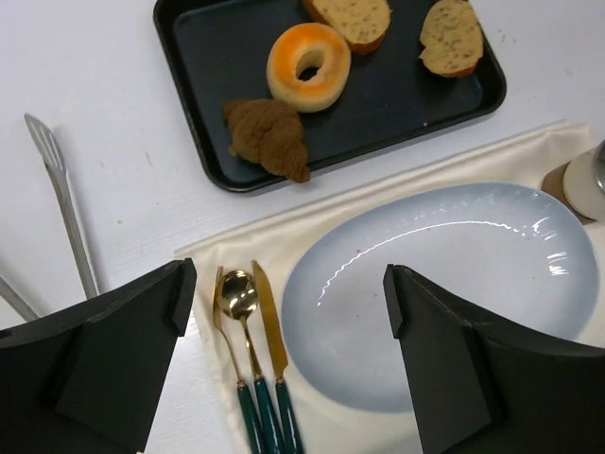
- Where in the image can you see a black tray?
- column 397, row 95
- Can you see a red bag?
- no
- Give the pixel coordinates of any bread.
- column 267, row 135
